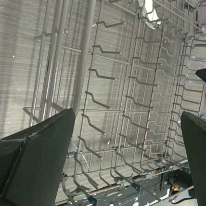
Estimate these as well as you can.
required lateral move for the tines at (104, 77): Left.
the tines at (104, 77) forward offset from fingertips along the tool axis: 8.2 inches.
